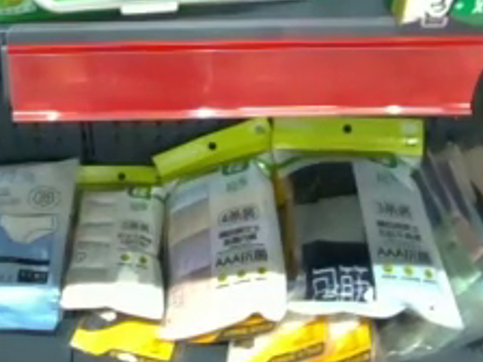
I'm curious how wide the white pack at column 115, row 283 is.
0.090 meters
